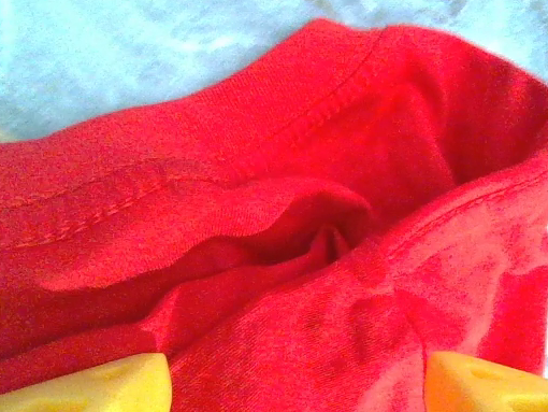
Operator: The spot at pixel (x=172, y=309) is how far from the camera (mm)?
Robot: It's about 89 millimetres away.
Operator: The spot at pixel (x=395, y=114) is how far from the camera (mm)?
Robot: It's about 124 millimetres away.
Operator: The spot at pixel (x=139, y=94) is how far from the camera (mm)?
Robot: It's about 97 millimetres away.
